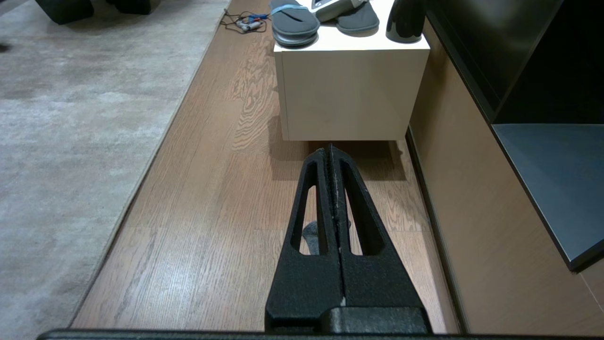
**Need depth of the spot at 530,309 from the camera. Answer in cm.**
46.1 cm

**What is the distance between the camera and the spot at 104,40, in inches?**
65.5 in

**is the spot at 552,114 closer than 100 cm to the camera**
yep

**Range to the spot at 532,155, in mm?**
503 mm

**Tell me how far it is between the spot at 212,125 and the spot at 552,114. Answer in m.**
1.026 m

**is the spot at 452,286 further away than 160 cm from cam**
nope

